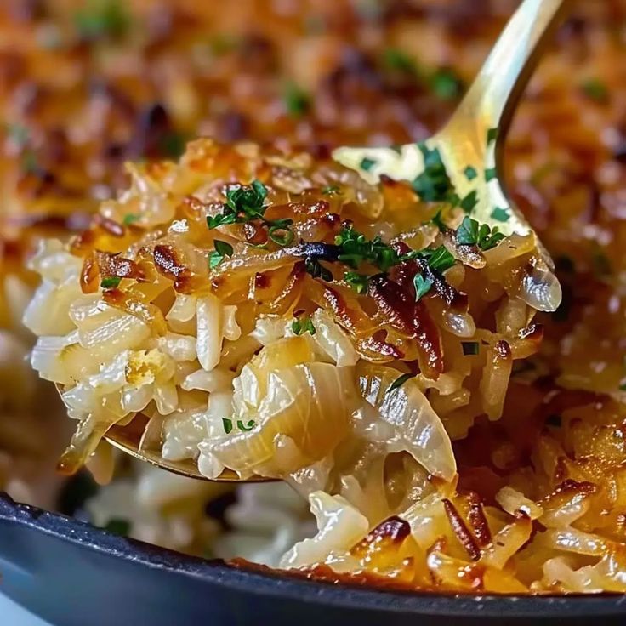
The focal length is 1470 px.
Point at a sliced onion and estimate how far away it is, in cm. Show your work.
Position in the image: (287, 418)
Opposite edges: (220, 462), (351, 372)
Apparent size = sqrt((351 - 220)^2 + (462 - 372)^2) = 159 px
Physical size: about 2.0 cm
Depth = focal length * physical size / apparent size = 1470 * 2.0 / 159 = 18.5 cm
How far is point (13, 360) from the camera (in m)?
0.233
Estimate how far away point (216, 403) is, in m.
0.190
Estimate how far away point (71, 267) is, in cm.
21.4
